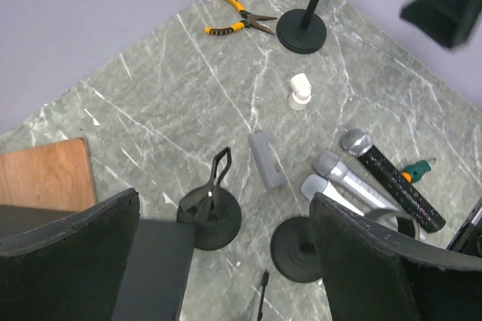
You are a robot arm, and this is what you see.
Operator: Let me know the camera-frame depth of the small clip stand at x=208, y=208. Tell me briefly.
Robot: Roughly 287 millimeters from the viewpoint.
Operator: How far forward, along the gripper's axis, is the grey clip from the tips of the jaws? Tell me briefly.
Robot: Roughly 222 millimeters ahead of the tips.
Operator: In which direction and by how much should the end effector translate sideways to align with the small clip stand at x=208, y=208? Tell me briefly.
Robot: That's 22 millimeters left.
